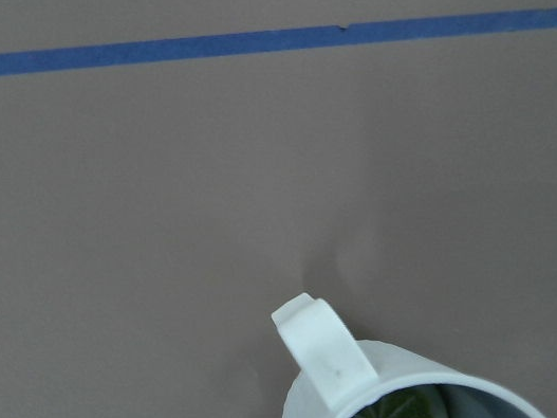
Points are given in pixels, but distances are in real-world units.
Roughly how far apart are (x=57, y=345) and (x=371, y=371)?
5.90 inches

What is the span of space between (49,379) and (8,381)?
18 millimetres

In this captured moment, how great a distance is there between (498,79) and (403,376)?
0.162 m

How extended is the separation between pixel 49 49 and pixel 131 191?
74mm

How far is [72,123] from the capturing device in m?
0.227

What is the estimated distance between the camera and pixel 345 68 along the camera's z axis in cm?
24.2

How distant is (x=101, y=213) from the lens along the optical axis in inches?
8.99

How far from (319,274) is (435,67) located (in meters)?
0.117

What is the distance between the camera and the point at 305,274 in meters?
0.240

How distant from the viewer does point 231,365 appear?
0.771 ft

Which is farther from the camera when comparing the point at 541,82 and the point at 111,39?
the point at 541,82

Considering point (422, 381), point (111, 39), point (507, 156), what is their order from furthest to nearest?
point (507, 156), point (111, 39), point (422, 381)

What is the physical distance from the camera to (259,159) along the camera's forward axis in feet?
0.778

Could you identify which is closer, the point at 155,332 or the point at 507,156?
the point at 155,332

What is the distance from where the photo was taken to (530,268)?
9.97 inches

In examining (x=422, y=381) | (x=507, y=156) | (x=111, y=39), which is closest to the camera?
(x=422, y=381)

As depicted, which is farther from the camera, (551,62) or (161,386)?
(551,62)

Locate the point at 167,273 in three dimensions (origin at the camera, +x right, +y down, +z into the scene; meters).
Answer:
(-0.053, 0.031, 0.232)

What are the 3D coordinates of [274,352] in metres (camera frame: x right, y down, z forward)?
(-0.002, 0.070, 0.237)

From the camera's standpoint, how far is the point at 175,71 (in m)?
0.232

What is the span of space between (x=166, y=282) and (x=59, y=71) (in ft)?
0.357

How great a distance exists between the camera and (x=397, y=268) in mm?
245

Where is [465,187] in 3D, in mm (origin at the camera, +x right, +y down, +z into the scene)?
(93, -10, 249)
